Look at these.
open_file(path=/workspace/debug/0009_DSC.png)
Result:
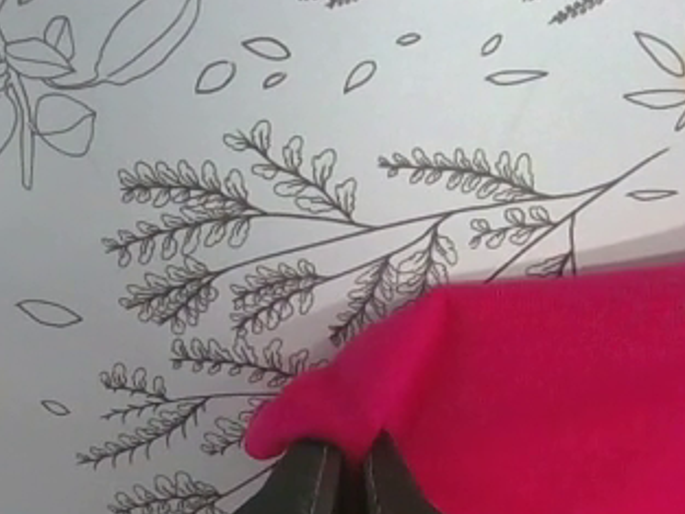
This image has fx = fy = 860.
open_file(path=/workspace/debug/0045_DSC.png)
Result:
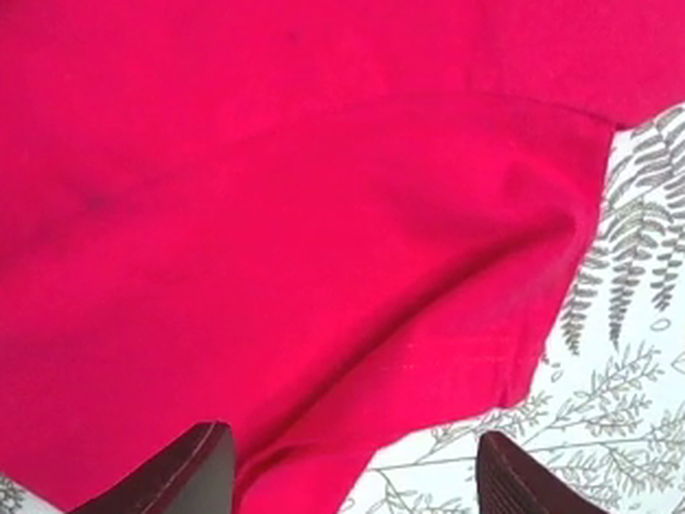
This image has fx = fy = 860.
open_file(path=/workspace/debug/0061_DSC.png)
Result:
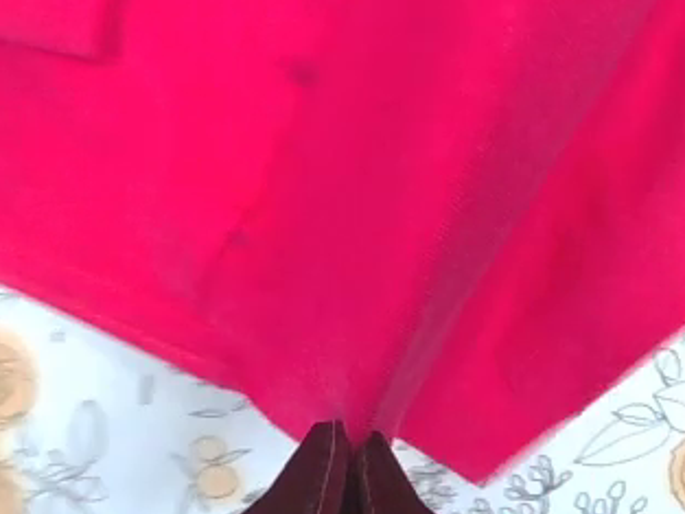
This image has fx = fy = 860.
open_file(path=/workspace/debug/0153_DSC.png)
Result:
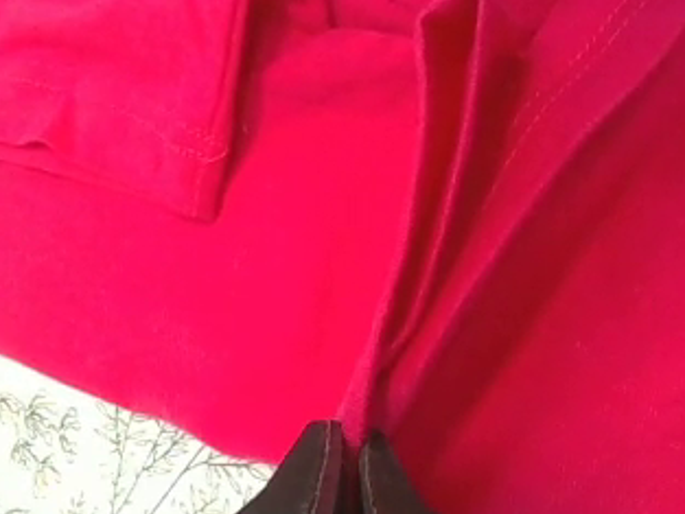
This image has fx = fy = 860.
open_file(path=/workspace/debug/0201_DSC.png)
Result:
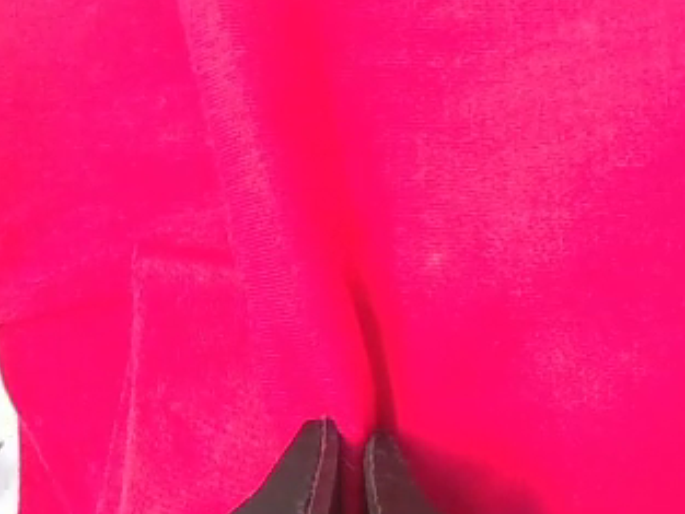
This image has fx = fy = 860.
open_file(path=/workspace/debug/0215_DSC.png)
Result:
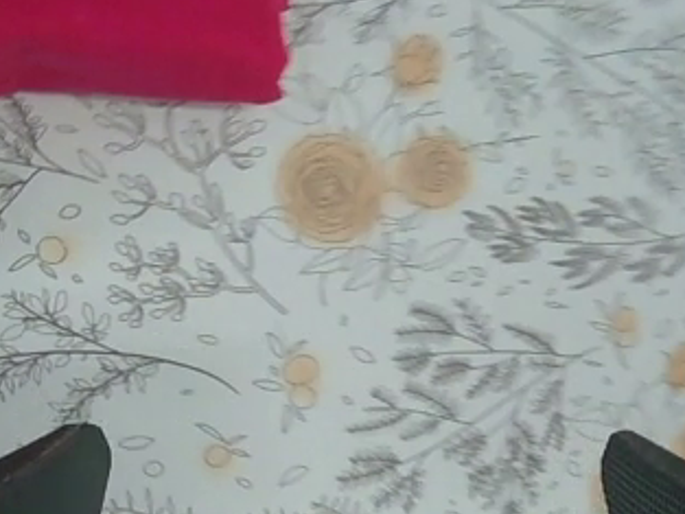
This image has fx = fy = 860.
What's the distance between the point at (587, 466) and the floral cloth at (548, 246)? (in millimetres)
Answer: I'd say 94 mm.
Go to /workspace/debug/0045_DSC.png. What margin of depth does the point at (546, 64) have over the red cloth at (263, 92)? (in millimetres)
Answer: Roughly 35 mm.
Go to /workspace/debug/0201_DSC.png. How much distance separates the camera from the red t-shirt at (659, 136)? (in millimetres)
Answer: The red t-shirt at (659, 136) sits about 150 mm away.
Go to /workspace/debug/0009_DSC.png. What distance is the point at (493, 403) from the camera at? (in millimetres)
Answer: The depth is 147 mm.
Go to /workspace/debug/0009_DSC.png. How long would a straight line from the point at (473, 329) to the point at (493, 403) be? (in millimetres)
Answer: Somewhere around 15 mm.
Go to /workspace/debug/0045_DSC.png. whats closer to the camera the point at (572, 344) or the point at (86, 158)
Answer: The point at (86, 158) is nearer the lens.
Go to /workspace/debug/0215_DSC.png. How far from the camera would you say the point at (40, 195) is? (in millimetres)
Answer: Around 278 mm.
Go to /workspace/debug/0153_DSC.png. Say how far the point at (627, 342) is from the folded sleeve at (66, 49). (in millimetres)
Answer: approx 178 mm
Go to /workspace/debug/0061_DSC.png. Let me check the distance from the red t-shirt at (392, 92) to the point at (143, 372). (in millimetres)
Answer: 96 mm
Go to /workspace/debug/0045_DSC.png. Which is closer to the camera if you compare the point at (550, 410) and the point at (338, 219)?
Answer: The point at (338, 219) is the nearer one.
